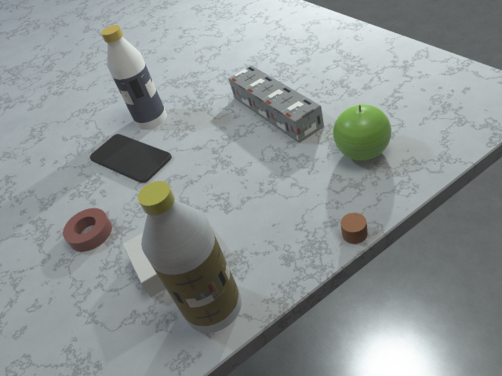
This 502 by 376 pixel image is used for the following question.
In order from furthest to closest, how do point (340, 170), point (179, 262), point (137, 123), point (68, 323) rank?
point (137, 123), point (340, 170), point (68, 323), point (179, 262)

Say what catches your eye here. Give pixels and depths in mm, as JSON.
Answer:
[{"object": "bottle", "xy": [188, 260], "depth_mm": 446}, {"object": "cap", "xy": [354, 228], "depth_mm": 562}]

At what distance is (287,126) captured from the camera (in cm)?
72.6

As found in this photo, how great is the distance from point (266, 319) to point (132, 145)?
1.341ft

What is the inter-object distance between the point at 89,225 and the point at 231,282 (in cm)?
28.3

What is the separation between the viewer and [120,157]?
788mm

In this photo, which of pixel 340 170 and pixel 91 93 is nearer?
pixel 340 170

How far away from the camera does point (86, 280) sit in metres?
0.628

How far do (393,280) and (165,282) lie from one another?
4.112 feet

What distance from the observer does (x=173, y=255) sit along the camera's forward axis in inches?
17.36

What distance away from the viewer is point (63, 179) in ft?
2.604

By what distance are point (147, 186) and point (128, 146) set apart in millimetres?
391

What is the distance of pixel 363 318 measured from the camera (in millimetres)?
1511

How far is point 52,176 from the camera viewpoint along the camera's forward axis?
2.647 ft

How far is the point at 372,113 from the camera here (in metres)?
0.627

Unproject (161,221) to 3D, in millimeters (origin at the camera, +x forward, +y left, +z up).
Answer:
(433, 80, -30)

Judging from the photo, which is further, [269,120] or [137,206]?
[269,120]

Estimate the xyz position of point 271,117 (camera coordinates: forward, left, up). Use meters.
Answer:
(0.756, -0.033, 0.111)
